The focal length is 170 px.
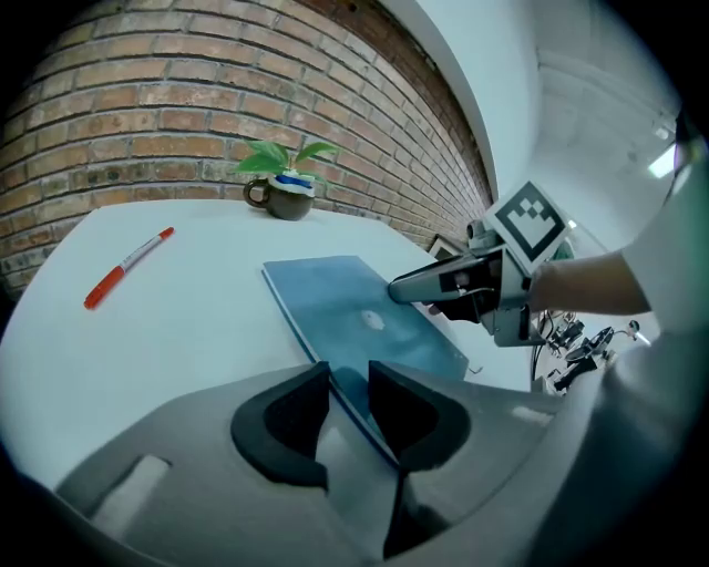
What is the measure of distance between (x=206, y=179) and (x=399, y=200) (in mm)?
771

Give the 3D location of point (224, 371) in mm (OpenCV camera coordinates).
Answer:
(-79, 57, 82)

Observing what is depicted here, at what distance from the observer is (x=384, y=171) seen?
600 mm

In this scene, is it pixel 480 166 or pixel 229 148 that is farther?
pixel 480 166

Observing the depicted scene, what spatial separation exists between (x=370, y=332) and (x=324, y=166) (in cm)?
52.6

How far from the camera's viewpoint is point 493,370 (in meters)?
0.175

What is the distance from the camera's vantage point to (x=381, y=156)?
0.545 meters

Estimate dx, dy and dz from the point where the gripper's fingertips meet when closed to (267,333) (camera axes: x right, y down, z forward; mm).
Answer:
(-71, -13, 6)

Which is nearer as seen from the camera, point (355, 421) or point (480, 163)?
point (355, 421)

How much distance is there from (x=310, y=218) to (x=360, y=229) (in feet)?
0.438

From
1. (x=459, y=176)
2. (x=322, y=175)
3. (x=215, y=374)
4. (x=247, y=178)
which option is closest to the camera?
(x=215, y=374)

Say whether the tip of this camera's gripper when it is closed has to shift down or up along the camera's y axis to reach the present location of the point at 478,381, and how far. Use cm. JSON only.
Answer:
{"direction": "down", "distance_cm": 6.5}

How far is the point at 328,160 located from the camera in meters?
0.454

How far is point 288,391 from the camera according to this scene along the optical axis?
0.202 ft

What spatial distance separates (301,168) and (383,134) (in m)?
0.334

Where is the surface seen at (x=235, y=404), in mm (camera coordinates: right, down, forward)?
(-44, 47, 47)

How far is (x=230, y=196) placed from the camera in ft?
1.192

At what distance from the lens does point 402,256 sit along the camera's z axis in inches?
14.98

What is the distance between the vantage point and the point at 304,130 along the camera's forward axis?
355 millimetres

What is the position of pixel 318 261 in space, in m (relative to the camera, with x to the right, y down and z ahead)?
(-0.036, -0.021, 0.182)

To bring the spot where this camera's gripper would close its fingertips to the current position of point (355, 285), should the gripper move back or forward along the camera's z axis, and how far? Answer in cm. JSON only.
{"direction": "forward", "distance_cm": 6.1}

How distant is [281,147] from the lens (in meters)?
0.218

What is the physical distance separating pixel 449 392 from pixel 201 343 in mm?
145

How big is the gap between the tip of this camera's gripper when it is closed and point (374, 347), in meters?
0.022

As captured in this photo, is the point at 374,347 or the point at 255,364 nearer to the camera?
the point at 255,364

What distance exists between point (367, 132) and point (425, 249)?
1.101 meters

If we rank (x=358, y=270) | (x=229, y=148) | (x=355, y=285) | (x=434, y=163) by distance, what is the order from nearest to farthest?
(x=355, y=285), (x=358, y=270), (x=229, y=148), (x=434, y=163)
